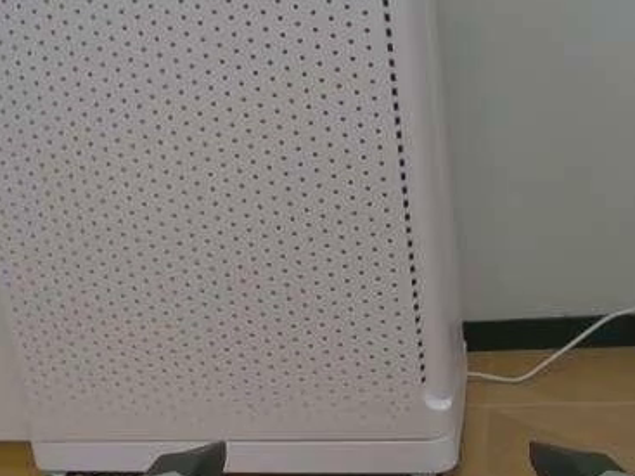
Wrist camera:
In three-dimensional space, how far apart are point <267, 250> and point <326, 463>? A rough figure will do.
Around 261 mm

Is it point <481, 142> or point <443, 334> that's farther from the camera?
Point <481, 142>

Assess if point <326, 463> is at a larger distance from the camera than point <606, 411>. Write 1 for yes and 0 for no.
0

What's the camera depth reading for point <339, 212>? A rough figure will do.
Around 717 mm

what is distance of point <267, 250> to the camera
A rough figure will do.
Around 747 mm

